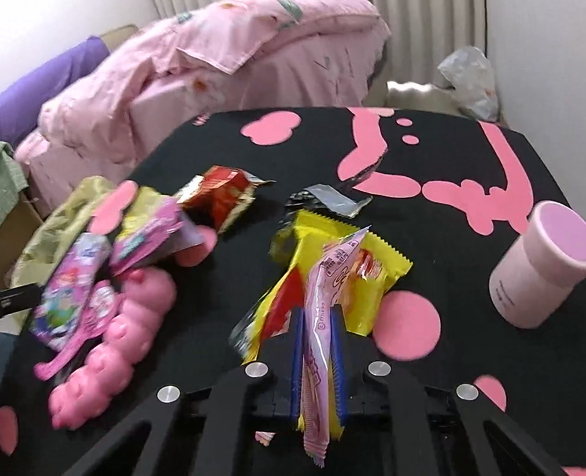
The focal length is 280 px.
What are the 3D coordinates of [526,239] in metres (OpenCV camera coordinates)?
(0.127, 0.000, 0.118)

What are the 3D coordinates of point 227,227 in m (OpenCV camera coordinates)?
(-0.052, -0.008, 0.221)

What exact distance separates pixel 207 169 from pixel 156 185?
0.206 feet

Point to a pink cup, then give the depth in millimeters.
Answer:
(544, 266), 102 millimeters

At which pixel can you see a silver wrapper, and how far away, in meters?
(332, 202), 0.186 meters

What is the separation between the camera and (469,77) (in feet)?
3.839

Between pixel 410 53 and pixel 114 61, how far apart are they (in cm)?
188.0

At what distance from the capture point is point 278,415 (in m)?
0.064

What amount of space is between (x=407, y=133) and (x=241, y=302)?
0.257 m

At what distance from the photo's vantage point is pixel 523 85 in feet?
2.779

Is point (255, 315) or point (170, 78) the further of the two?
point (170, 78)

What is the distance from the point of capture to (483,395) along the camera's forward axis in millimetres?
57

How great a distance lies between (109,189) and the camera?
1.160ft

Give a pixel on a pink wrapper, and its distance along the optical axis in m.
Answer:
(337,271), 0.132 m

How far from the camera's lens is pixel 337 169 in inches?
10.28

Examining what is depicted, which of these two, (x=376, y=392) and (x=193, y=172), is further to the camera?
(x=193, y=172)

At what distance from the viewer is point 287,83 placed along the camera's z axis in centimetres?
41.7

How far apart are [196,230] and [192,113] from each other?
36.1 cm

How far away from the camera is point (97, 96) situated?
485mm

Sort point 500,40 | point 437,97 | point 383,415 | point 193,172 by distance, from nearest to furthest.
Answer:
point 383,415
point 193,172
point 500,40
point 437,97

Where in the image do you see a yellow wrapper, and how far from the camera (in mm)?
[374, 285], 153 mm

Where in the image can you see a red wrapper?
[221, 197]
